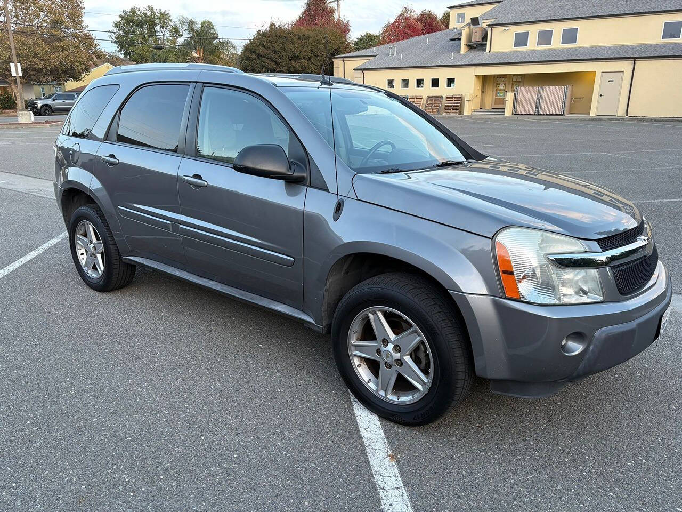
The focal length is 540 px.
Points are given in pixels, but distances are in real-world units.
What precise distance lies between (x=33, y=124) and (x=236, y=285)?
109ft

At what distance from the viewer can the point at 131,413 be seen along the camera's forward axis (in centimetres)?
298

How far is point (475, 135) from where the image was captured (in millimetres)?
21188

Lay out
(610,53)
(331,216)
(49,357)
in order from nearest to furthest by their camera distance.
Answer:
(331,216)
(49,357)
(610,53)

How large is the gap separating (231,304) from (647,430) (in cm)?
307

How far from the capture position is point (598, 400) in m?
3.12

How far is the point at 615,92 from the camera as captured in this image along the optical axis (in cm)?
3120

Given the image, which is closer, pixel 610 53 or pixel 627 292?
pixel 627 292

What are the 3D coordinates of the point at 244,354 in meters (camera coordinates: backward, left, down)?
(-3.68, 0.65, 0.67)

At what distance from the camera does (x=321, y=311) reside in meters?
3.16

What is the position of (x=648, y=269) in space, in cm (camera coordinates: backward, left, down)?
(-285, -161, 7)

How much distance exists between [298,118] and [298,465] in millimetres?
1914

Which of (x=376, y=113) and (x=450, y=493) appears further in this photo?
(x=376, y=113)

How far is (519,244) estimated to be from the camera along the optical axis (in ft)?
8.07

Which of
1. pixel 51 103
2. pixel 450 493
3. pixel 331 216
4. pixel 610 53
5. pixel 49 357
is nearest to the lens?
pixel 450 493

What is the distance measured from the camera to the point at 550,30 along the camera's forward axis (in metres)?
34.6

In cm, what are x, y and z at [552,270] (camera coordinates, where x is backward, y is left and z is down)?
(-243, -95, 6)

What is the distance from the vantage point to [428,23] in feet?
209

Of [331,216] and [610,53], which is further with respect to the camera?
[610,53]

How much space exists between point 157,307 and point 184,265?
2.54 ft

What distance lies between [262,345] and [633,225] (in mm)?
2423

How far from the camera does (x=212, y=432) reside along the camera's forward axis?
2.82 m

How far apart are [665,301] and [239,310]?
2969mm
